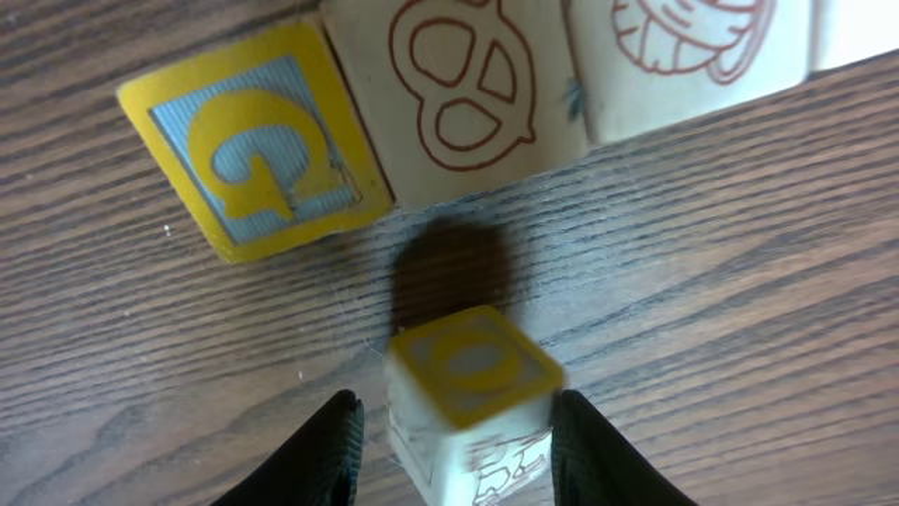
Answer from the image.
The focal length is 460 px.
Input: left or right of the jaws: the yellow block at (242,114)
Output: left
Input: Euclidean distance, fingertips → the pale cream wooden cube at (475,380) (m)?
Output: roughly 0.010 metres
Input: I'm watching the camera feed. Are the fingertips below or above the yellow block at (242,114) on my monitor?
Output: below
